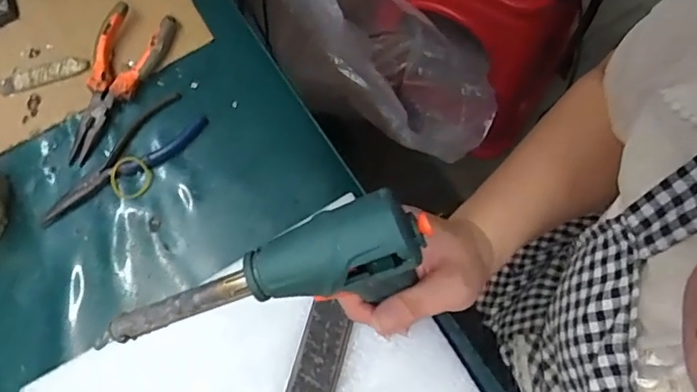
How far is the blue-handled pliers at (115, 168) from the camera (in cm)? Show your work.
Edge pixels: (43, 225), (208, 119)
Physical span parallel to the image plane ~ 17.1 cm
Span in the image = sqrt((208 - 43)**2 + (225 - 119)**2) = 196 px
Focal length ~ 540 px
Depth = focal length * physical span / span in the image = 540 * 17.1 / 196 = 47.1 cm
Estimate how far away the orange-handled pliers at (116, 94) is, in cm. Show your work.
Edge pixels: (174, 18), (71, 165)
Physical span parallel to the image plane ~ 16.3 cm
Span in the image = sqrt((174 - 71)**2 + (165 - 18)**2) = 179 px
Depth = focal length * physical span / span in the image = 540 * 16.3 / 179 = 49.2 cm
